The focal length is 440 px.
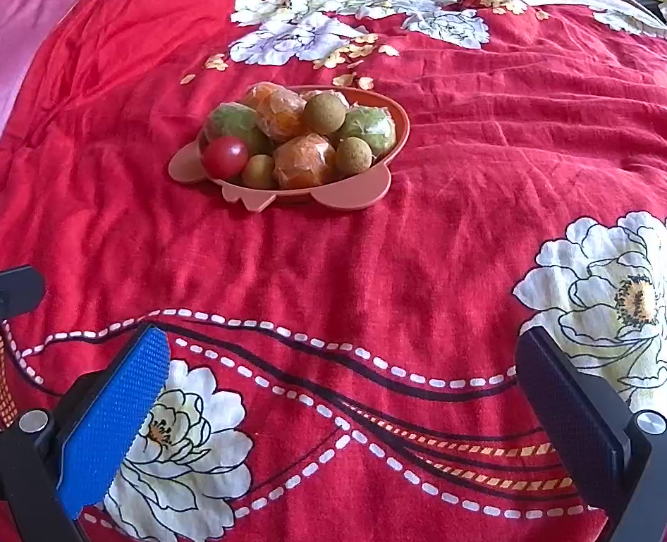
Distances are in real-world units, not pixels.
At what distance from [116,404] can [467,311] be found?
0.501 feet

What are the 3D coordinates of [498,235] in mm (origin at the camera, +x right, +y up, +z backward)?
(86, 17, -213)

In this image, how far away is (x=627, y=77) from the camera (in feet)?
1.03

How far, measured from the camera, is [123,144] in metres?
0.32

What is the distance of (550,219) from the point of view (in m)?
0.21

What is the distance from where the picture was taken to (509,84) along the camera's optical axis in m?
0.33

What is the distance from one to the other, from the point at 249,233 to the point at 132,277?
0.07m

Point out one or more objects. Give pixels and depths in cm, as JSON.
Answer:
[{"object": "fruit bowl", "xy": [301, 188], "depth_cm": 25.5}, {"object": "bed", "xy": [453, 255], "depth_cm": 21.3}]

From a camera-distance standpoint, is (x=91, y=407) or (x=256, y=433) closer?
(x=91, y=407)

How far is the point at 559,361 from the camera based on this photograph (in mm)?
89

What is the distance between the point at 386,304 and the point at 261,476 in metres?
0.10

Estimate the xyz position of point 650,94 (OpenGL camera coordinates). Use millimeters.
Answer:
(283, 145, -284)

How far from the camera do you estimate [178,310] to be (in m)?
0.22

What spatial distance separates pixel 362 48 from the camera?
0.38 metres

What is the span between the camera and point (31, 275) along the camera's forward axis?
0.14 meters

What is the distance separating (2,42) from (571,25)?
70.3 cm

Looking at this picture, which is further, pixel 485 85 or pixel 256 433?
pixel 485 85

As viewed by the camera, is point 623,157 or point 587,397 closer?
point 587,397
